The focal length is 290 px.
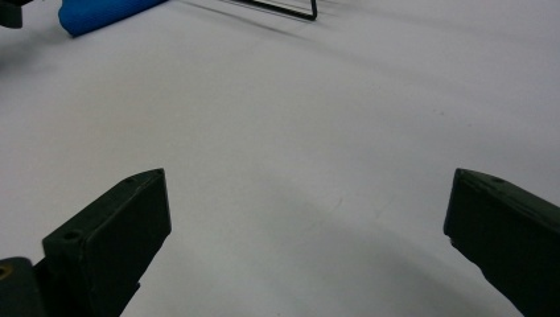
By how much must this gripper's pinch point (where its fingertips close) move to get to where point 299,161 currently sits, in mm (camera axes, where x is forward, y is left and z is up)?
(52, -2, 4)

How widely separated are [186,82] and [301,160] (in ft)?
0.43

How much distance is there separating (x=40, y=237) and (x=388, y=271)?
0.20 meters

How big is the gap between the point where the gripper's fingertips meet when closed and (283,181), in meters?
0.05

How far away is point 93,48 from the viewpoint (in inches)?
12.44

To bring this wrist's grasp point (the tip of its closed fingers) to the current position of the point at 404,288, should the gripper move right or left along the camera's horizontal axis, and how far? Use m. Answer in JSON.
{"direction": "right", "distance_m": 0.042}

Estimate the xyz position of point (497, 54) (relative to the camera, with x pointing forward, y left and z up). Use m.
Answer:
(0.182, -0.139, 0.066)

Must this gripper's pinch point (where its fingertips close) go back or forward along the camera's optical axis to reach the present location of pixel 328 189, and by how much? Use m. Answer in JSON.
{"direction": "forward", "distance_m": 0.037}

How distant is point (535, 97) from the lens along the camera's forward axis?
157 mm

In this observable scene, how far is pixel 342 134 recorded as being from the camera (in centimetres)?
17.0

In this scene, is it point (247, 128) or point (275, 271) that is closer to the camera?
point (275, 271)

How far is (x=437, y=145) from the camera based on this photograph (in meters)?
0.15

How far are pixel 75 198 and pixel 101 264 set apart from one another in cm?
15.4

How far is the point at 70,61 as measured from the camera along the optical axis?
309 millimetres

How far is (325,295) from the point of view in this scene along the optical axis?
120 millimetres

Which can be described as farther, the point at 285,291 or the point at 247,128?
the point at 247,128

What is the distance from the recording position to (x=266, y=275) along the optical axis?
0.13 meters

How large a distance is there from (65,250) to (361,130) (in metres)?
0.15

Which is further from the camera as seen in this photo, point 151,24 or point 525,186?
point 151,24

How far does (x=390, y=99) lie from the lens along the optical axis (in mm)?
178

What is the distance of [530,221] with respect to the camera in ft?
0.21

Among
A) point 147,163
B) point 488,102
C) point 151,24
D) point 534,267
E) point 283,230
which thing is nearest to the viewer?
point 534,267

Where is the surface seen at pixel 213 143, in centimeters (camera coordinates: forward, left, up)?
(18.7, 4.3, 1.0)

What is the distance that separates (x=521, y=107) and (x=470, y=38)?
6.8 cm

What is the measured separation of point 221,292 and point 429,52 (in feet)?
0.65

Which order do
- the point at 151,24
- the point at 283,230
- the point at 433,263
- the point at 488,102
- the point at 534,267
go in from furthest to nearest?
the point at 151,24 > the point at 488,102 > the point at 283,230 > the point at 433,263 > the point at 534,267

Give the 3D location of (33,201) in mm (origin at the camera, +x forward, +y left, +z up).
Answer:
(190, 164, -29)
